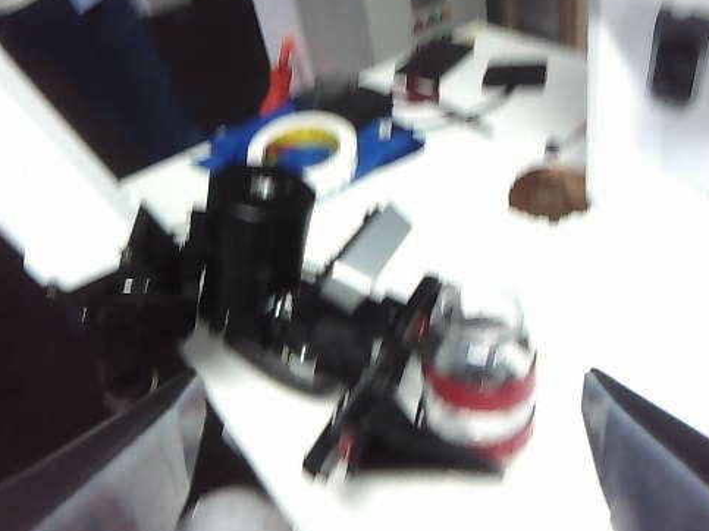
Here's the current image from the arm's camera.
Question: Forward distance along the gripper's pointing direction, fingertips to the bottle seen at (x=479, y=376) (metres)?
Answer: ~0.194 m

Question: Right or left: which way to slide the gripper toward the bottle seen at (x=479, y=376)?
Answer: right

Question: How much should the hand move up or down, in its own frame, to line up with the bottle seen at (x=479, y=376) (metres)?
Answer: down by 0.177 m

